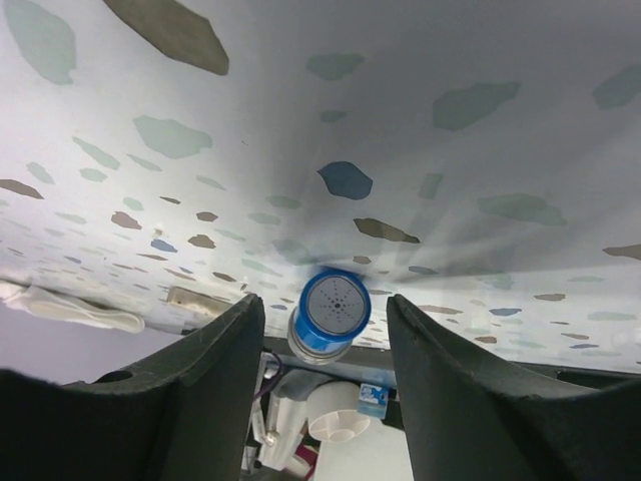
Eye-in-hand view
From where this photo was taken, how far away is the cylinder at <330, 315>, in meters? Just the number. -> 0.149
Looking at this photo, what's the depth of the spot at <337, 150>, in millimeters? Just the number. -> 77
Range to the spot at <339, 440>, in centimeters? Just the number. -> 92.0
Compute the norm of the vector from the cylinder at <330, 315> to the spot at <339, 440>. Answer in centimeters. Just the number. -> 88.3
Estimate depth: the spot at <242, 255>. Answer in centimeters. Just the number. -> 16.4
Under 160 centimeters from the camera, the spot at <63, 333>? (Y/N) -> Y
